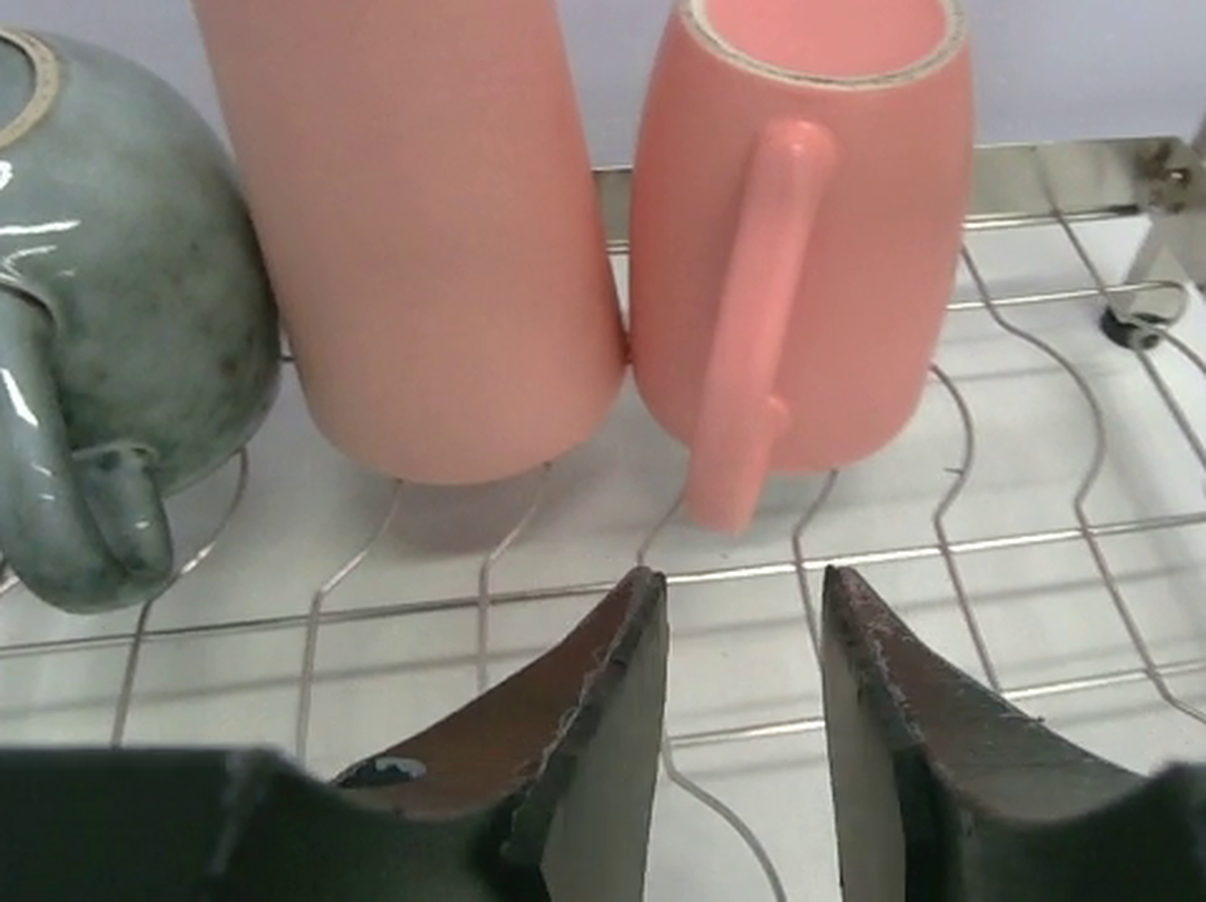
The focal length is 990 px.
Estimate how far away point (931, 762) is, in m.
0.078
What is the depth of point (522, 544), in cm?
29.2
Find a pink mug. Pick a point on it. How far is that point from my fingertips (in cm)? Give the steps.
Where the fingertips would meet: at (749, 590), depth ≈ 14.9 cm
Pink mug: at (801, 196), depth ≈ 18.8 cm
Forward = object depth - fingertip depth = 18.8 - 14.9 = 3.9 cm
Right of the fingertips ≈ 1.0 cm
Down from the fingertips ≈ -7.1 cm
Distance = √(forward² + right² + down²) = √(3.9² + 1.0² + (-7.1)²) = 8.2 cm
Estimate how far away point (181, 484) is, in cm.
23.0
